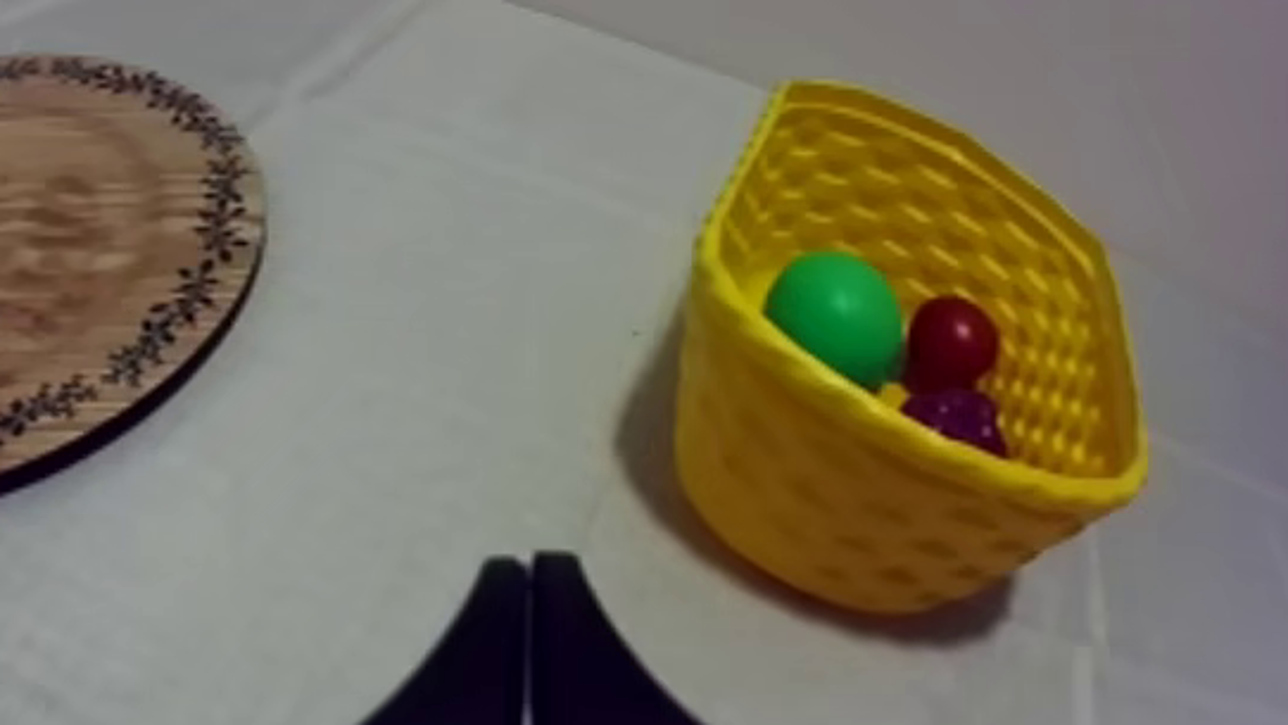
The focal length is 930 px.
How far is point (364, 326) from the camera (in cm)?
37.2
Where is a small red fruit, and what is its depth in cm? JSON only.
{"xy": [951, 341], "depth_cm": 40.3}
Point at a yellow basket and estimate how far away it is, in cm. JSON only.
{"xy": [868, 509], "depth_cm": 27.9}
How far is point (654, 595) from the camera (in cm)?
31.7
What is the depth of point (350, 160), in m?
0.448
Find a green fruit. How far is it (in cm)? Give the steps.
Location: (830, 298)
Endpoints: (782, 271), (899, 349)
Apparent size = sqrt((899 - 782)**2 + (349 - 271)**2) = 141 px
True size ~ 6.3 cm
Distance from the camera = focal length * true size / apparent size = 930 * 6.3 / 141 = 41.6 cm
